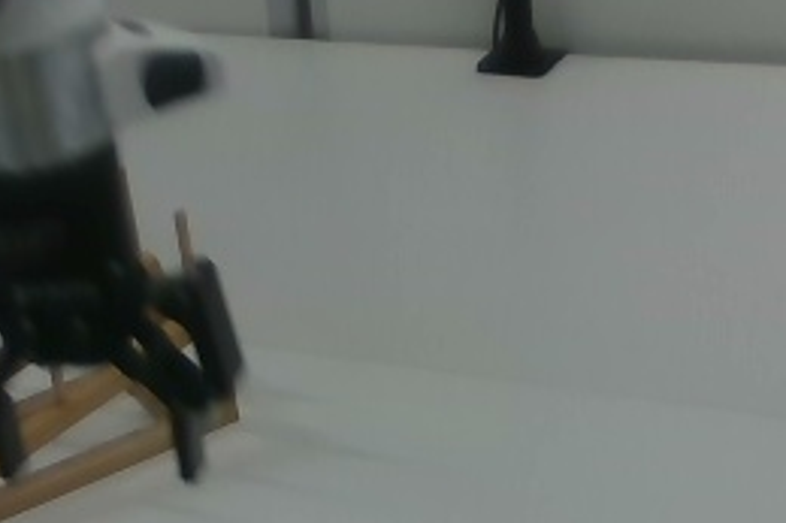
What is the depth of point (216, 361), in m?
0.812
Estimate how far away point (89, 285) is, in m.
0.811
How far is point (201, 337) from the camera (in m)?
0.807
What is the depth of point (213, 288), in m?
0.816
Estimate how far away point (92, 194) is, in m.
0.779
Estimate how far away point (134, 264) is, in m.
0.811
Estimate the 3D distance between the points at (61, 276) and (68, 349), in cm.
5.3
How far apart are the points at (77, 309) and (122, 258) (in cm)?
3.2
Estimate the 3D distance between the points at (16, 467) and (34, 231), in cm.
14.9
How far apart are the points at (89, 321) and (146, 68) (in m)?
0.114
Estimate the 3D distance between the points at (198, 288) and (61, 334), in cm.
7.0
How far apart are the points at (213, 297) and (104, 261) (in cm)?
5.3
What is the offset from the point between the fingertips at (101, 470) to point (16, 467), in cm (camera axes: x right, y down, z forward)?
-4.2, -0.1, 0.9
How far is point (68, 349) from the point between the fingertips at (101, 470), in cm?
7.1
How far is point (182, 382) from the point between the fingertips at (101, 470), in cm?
7.1
